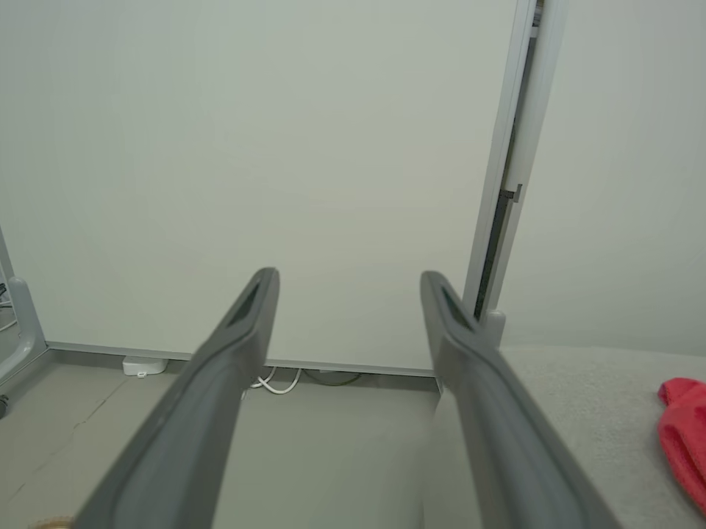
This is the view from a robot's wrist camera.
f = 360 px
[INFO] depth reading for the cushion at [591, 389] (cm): 36.1
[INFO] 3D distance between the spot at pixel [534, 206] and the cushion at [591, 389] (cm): 38.4
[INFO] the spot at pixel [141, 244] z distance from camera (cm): 71.4
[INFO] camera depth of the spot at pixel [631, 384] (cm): 36.5
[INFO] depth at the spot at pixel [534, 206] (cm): 65.2
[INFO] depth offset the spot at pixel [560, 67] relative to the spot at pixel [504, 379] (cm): 48.8
